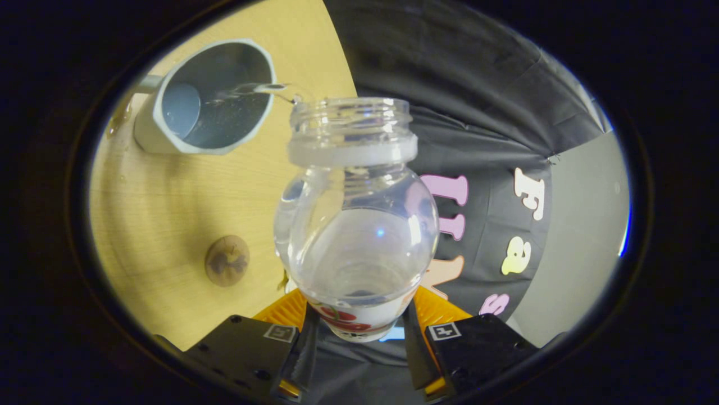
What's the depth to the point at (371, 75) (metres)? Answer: 0.693 metres.
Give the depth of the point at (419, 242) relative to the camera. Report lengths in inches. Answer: 2.6 inches.
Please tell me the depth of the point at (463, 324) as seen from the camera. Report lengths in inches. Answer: 2.6 inches.
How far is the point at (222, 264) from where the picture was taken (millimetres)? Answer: 218 millimetres.
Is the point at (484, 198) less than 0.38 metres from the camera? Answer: No.
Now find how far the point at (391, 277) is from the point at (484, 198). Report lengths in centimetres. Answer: 99.8 centimetres.
